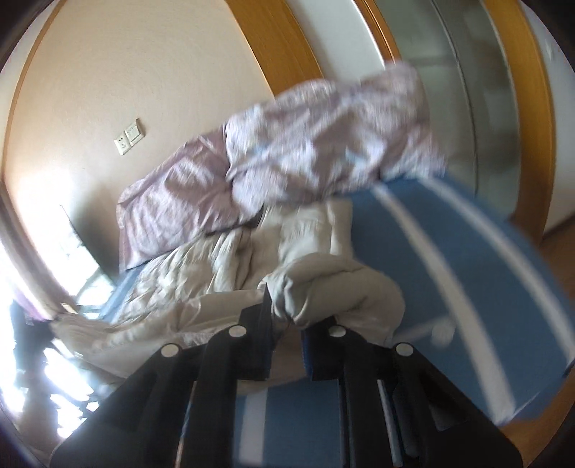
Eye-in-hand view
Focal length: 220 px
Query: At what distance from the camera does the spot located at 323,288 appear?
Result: 9.2 centimetres
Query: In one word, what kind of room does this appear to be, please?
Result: Bedroom
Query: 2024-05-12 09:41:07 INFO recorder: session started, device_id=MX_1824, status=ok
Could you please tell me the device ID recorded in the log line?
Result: MX_1824
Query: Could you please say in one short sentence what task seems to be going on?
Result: A gripper seems to be handling or folding a piece of beige fabric.
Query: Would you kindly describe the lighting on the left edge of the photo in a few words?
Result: Very bright and overexposed
